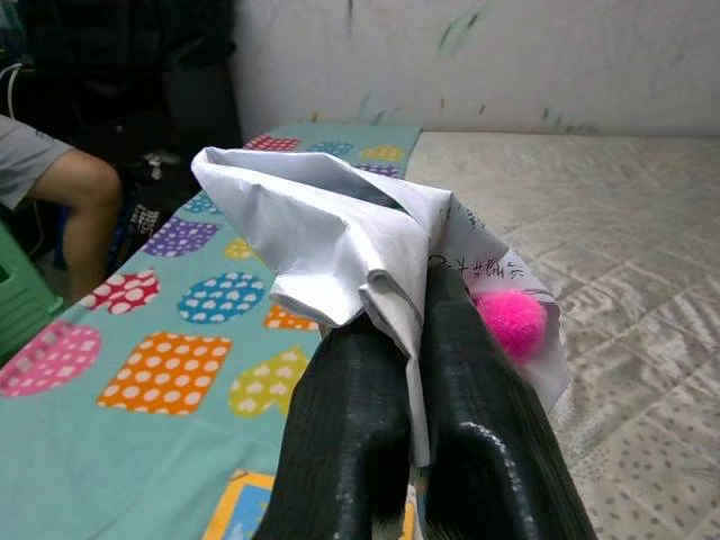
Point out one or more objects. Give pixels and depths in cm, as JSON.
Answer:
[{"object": "pink pompom", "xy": [513, 322], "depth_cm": 10.0}]

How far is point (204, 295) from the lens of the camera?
0.72 metres

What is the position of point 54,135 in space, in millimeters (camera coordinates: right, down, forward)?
(-788, -339, 1180)

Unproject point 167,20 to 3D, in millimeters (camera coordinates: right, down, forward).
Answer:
(-428, -546, 1013)

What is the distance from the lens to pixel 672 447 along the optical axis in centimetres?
46.7

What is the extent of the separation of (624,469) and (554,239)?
17.99 inches

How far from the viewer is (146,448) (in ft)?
1.59

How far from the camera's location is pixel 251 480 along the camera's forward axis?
444 mm

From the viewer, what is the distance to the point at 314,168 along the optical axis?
9.4 cm

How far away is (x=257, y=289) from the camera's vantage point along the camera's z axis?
727 mm

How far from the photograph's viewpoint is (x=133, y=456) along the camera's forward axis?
0.48m

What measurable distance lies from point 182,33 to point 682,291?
3.647 ft

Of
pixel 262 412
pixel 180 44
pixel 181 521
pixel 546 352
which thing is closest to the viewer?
pixel 546 352

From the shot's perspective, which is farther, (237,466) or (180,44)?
(180,44)

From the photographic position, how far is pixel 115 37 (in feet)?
3.38

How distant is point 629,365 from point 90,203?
106.8 cm

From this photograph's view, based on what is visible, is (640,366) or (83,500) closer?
(83,500)

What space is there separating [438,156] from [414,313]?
45.88 inches
